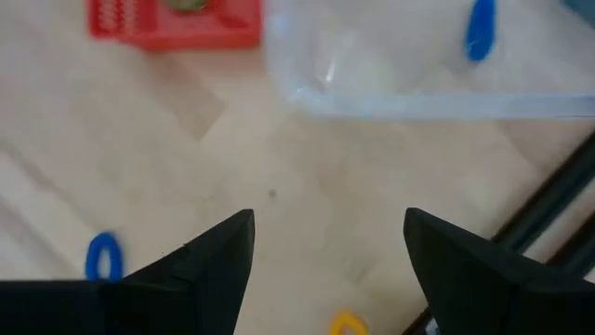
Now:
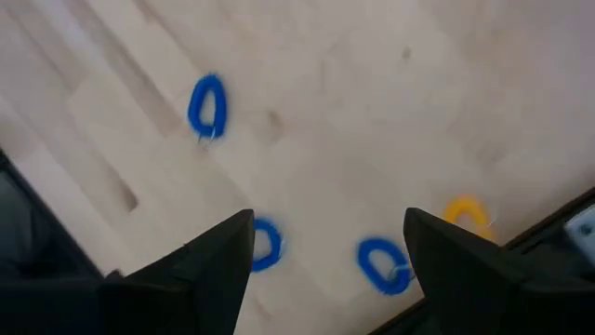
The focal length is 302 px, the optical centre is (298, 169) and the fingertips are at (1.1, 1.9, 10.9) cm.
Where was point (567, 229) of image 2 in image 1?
[427, 331]
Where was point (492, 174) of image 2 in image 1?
[362, 285]
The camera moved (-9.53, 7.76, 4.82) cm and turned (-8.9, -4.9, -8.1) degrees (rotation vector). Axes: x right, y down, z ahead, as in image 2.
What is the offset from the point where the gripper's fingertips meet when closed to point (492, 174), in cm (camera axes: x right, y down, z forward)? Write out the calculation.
Match in image 1: (362, 285)
Lens distortion: small
With the camera's turn undone = (362, 285) rotated by (8.9, 4.9, 8.1) degrees = (372, 245)
Shift in x = 372 - 492 = -120 px
Pixels from centre = 372 - 298 = 74 px
Depth = (focal length * move right - pixels from centre * move ahead) / shift = (302 * (-9.53) - 74 * 4.82) / (-120) = (-2878.06 - 356.68) / (-120) = -3234.74 / (-120) = 27.0 cm
Right of the camera ~ 17.5 cm
Down from the camera ~ 0.4 cm
Offset = (right, down, depth) - fingertips = (17.5, 0.4, 27.0) - (1.1, 1.9, 10.9) = (16.4, -1.5, 16.1) cm
Between the fingers? no
